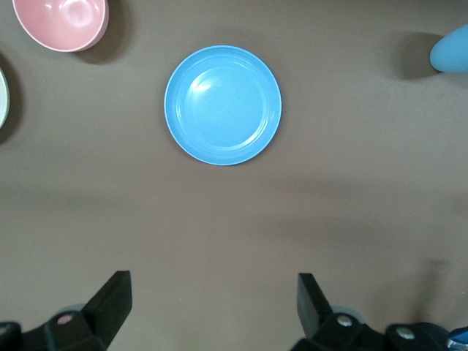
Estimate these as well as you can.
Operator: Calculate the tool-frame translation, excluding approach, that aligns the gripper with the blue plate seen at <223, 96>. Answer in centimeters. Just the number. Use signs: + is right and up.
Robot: -0.8, 15.9
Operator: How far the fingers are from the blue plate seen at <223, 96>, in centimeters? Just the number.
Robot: 38.3
